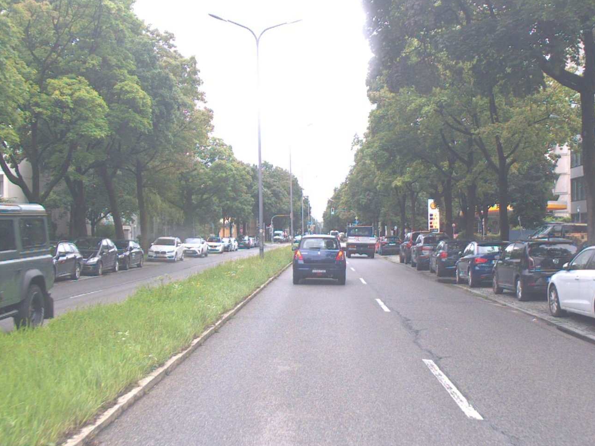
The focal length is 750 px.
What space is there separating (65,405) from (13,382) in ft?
2.41

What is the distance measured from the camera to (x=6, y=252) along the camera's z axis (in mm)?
10550

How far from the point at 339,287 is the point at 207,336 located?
11918 mm

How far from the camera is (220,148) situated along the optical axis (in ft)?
242

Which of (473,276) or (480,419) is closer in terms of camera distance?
(480,419)

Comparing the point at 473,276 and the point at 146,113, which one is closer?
the point at 473,276

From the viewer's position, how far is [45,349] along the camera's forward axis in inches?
297

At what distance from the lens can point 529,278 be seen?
17664mm

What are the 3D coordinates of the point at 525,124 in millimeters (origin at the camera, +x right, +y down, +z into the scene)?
(8050, -3329, 26199)

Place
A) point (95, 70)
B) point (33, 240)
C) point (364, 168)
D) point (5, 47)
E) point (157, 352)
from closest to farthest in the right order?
point (157, 352) → point (33, 240) → point (5, 47) → point (95, 70) → point (364, 168)

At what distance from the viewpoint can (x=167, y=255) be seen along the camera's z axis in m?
49.4

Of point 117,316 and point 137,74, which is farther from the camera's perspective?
point 137,74

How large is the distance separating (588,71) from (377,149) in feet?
56.5

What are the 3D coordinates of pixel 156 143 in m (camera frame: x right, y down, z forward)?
(-7.83, -4.25, 42.16)

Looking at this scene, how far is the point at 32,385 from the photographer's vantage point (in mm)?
5367

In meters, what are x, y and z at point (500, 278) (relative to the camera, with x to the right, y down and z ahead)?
(5.57, 1.46, 20.30)

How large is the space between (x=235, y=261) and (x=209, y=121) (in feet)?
86.5

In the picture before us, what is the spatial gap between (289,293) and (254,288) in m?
1.08

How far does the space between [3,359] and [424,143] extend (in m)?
38.9

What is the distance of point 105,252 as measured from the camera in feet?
111

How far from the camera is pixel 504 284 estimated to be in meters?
19.7

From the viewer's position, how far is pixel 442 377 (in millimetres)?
8225

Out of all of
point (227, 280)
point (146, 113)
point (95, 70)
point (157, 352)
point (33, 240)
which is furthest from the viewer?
point (146, 113)
